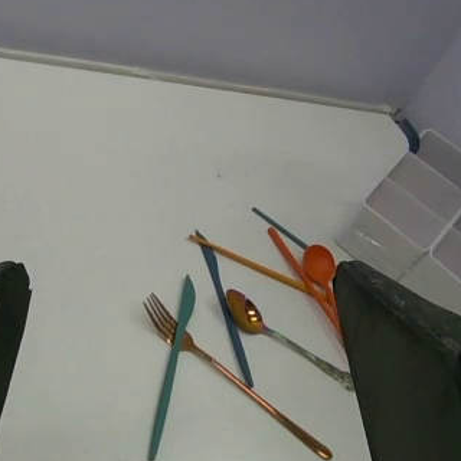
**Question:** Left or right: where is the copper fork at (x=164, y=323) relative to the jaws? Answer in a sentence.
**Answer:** In the photo, the copper fork at (x=164, y=323) is found to the left of the gripper.

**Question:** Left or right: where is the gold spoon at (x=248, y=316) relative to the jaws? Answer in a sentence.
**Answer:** In the photo, the gold spoon at (x=248, y=316) is found to the right of the gripper.

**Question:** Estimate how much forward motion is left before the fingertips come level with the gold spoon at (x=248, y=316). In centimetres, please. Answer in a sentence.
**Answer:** Only counting the approach direction, the gold spoon at (x=248, y=316) is forward of the fingertip plane by 18.2 cm.

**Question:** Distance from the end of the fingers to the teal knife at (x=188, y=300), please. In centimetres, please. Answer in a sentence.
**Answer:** The separation between the fingertips and the teal knife at (x=188, y=300) measures 40.5 cm.

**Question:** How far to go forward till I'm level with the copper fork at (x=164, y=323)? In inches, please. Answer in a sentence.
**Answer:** Counting only the direction the gripper points, the copper fork at (x=164, y=323) is ahead of the jaw tips by 6.4 in.

